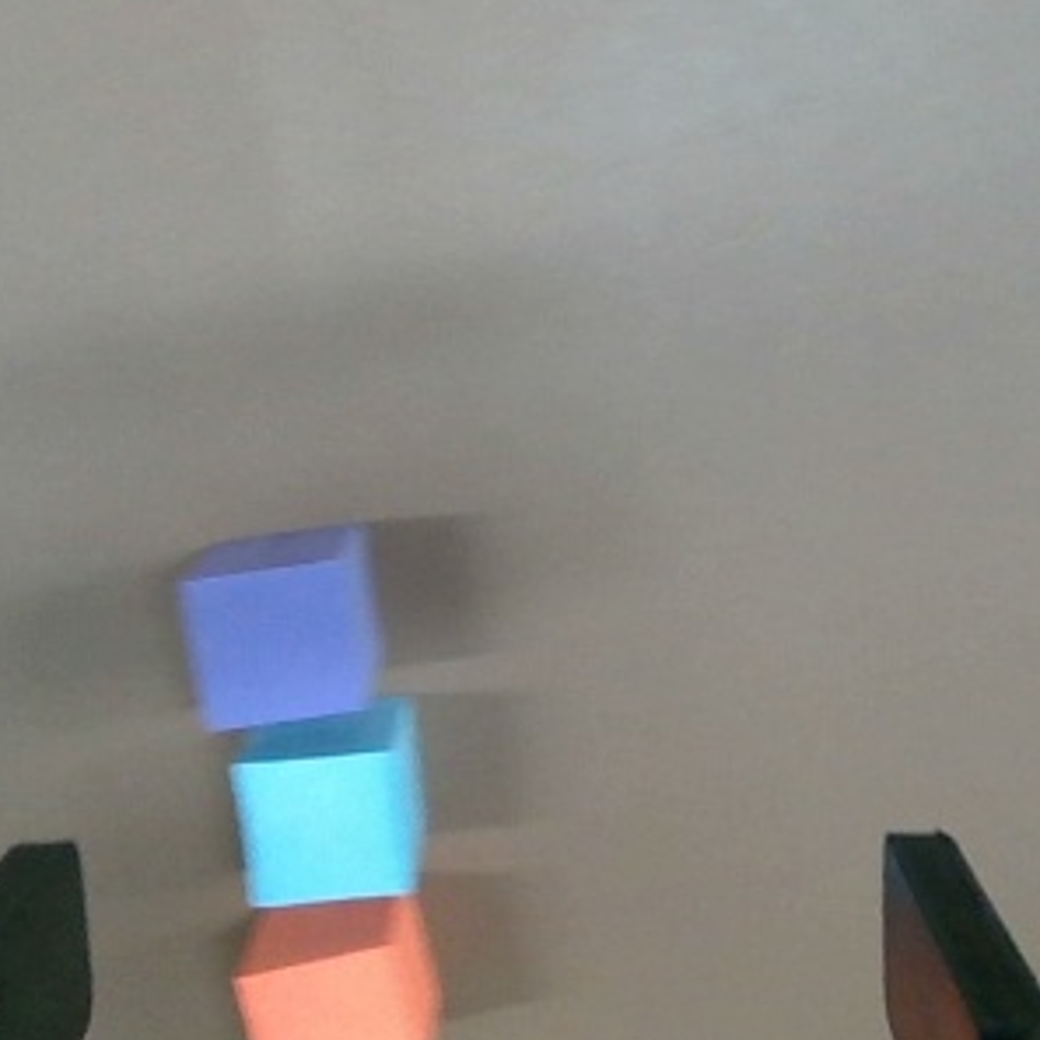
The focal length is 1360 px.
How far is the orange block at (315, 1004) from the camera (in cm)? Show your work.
Real span ≈ 8.4 cm
Edges: (244, 1020), (439, 978)
Span in the image = √((439 - 244)² + (1020 - 978)²) = 199 px
Depth = focal length × real span / span in the image = 1360 × 8.4 / 199 = 57.4 cm
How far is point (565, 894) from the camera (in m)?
0.596
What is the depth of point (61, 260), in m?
0.552
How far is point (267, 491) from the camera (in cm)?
56.7
